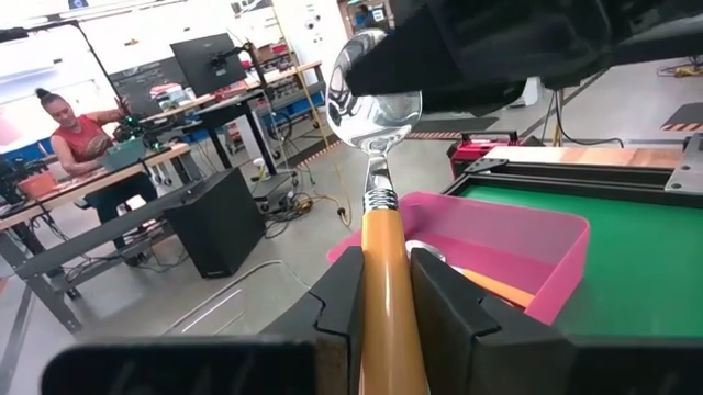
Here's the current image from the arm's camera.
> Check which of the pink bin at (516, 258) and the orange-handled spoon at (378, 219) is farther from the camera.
The pink bin
